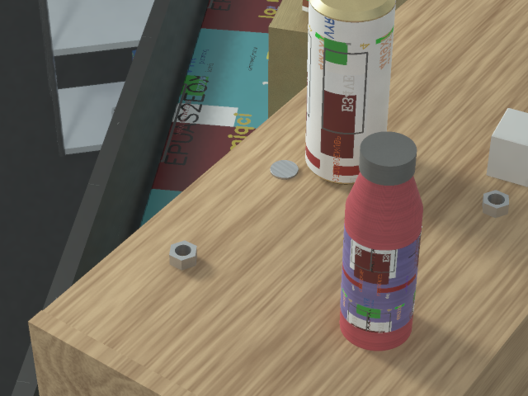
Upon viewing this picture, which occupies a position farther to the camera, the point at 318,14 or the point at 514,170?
the point at 514,170

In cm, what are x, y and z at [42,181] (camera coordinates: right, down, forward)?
(-44.6, -3.4, 282.3)

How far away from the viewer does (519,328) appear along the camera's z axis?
2.717 ft

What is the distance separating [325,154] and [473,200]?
0.330ft

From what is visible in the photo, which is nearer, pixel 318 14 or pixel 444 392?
pixel 444 392

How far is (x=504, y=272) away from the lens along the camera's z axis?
0.859 m

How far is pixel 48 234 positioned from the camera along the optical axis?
106.27 inches

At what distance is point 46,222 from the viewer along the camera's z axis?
272.7 cm

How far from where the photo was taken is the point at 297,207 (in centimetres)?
90.6

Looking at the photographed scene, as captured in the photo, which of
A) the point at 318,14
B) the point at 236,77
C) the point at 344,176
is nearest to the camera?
the point at 318,14

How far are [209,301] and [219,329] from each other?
0.079 feet

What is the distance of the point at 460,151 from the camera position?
3.118ft

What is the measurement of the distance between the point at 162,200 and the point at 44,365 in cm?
84.6

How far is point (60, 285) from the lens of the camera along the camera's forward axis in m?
1.391

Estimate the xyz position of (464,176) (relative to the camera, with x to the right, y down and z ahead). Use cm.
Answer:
(13.3, -1.5, 93.0)

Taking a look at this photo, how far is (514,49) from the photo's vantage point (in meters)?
1.043

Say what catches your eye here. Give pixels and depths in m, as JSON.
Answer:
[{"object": "nut", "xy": [493, 200], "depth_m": 0.907}, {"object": "coin", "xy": [284, 170], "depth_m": 0.932}]

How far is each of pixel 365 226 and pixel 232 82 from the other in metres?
1.134
